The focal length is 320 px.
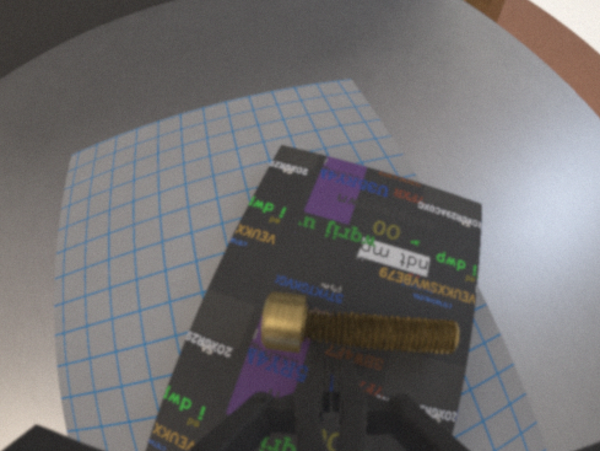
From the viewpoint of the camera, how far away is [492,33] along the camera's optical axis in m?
0.37

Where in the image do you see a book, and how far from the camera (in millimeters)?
[339,264], 159 millimeters

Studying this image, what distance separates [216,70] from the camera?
0.28 m

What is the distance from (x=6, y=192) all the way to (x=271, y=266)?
0.927ft

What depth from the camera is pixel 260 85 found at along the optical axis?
0.874ft

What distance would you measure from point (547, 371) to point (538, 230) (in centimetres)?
10.2

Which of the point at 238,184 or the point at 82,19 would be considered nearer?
the point at 238,184

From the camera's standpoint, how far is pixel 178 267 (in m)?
0.18

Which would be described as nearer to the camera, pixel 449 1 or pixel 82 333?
pixel 82 333

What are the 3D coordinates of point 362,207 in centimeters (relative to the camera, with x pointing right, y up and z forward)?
(3.5, 1.0, 17.7)

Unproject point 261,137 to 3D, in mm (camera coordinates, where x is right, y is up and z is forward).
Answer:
(-28, 64, 228)

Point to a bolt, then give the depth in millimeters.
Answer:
(351, 328), 125 millimeters

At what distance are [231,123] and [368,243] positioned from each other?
145mm

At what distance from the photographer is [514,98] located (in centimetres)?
27.1

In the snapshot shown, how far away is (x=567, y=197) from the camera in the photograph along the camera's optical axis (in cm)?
20.3

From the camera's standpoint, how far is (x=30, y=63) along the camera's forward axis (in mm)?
377

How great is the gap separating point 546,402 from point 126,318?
248mm

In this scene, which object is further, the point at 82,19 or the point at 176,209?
the point at 82,19

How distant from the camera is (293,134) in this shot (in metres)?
0.23
